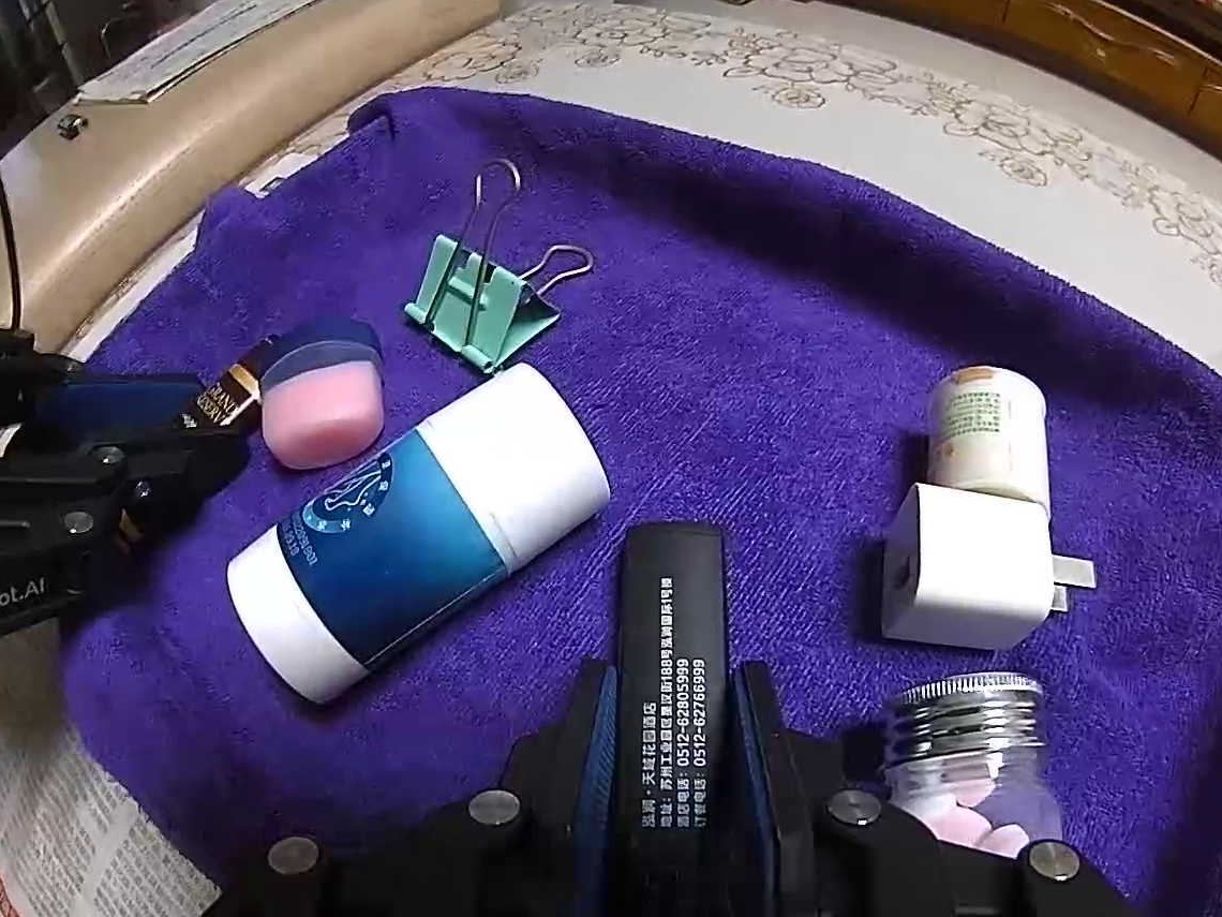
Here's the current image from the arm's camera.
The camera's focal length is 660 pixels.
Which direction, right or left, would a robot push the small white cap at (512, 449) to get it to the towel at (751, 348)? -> right
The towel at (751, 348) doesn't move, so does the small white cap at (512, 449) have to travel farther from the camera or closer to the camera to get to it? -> farther
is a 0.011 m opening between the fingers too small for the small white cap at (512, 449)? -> yes
